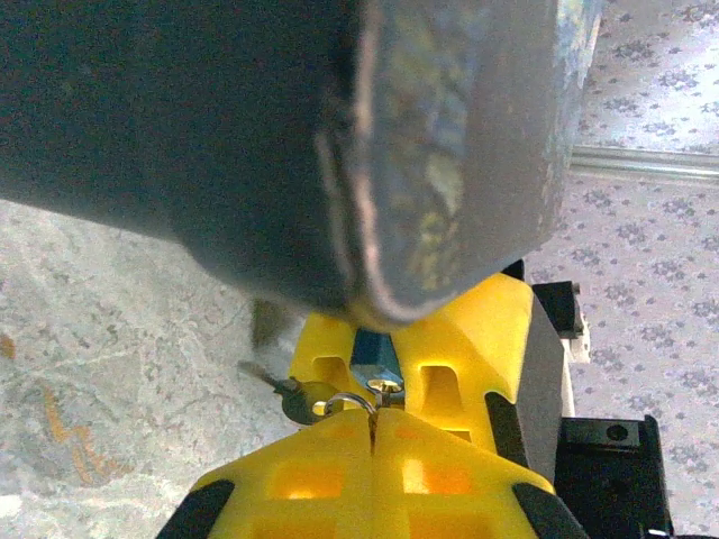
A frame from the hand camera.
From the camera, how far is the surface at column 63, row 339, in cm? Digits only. 8
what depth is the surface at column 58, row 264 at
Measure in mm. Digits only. 80
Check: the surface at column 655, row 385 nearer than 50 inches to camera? yes
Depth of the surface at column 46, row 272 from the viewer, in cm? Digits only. 8
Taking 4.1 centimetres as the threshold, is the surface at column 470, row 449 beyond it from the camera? yes
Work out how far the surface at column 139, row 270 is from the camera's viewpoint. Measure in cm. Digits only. 10
